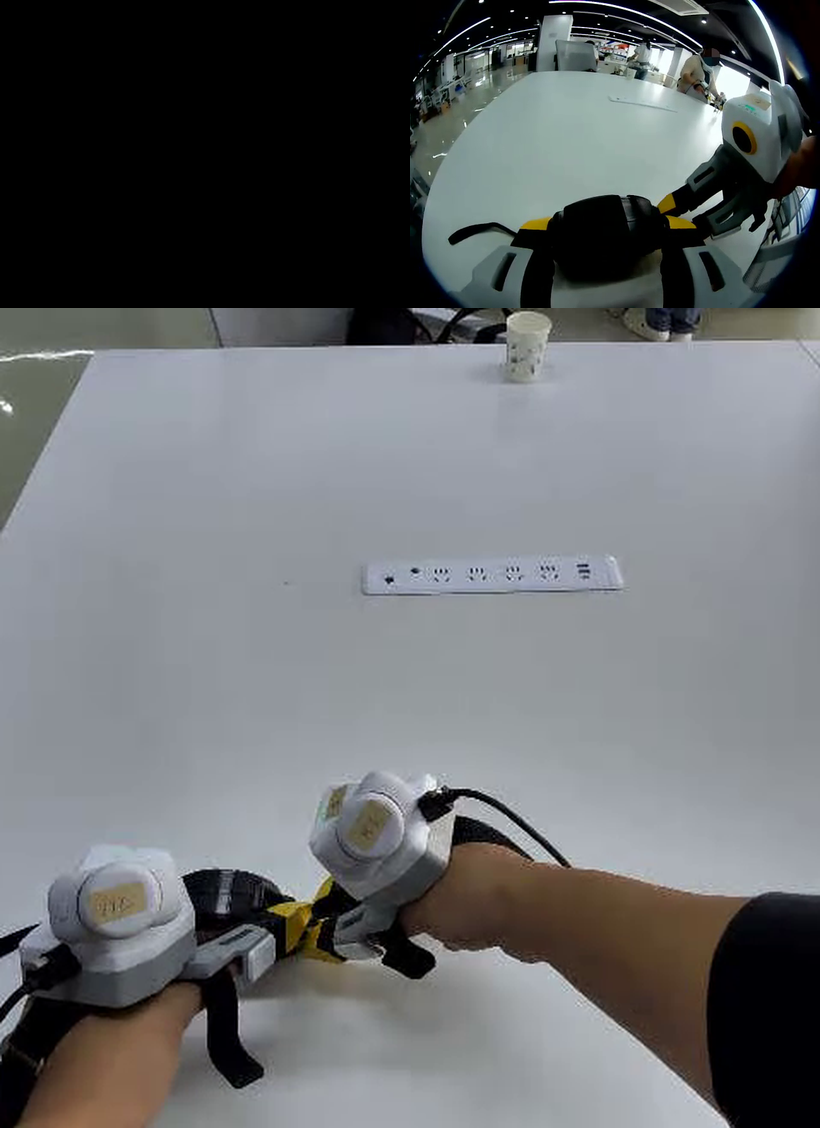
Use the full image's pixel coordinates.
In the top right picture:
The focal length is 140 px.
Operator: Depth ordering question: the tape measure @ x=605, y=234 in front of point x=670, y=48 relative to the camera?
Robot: yep
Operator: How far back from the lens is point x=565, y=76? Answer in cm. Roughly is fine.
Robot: 66 cm
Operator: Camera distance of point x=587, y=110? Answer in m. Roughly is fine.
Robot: 0.35 m
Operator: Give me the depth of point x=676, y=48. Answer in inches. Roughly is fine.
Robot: 149 in
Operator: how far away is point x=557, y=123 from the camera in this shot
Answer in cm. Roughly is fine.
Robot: 28 cm
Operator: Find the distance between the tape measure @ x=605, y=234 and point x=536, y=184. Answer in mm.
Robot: 138 mm
